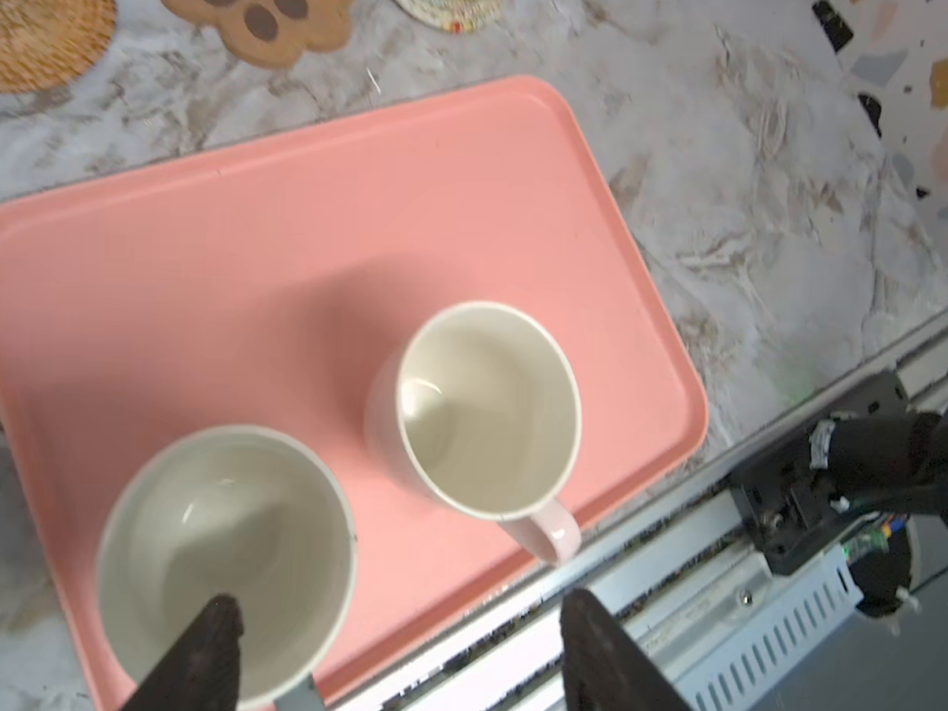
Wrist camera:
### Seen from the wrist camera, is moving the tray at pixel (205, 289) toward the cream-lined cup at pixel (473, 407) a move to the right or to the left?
right

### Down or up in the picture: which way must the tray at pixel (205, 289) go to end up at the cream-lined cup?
down

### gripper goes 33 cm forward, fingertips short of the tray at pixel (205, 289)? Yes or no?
no

